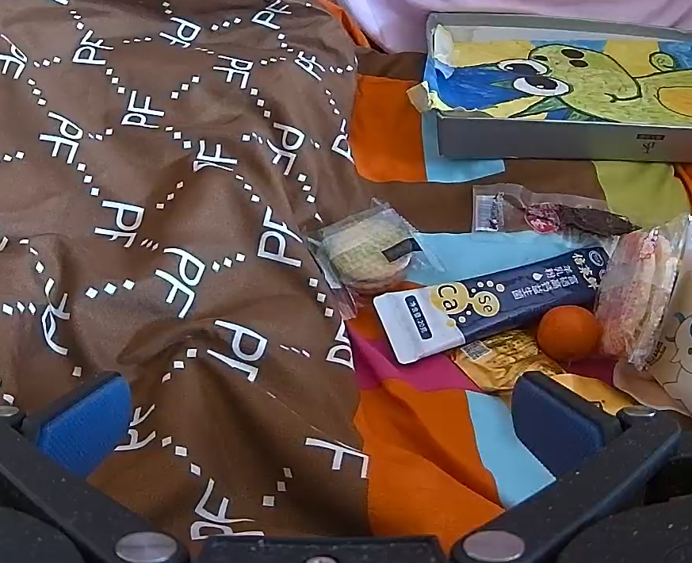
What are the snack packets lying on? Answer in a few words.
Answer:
Colourful patchwork-style bedding
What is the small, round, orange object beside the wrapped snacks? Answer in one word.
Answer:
Ball
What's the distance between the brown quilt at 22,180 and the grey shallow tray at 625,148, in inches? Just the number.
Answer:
16.7
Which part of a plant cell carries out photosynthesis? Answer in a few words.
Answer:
The chloroplast
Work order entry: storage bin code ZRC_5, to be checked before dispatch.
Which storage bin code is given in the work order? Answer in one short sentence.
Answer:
The storage bin code is ZRC_5.
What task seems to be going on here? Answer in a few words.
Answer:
Picking up small items
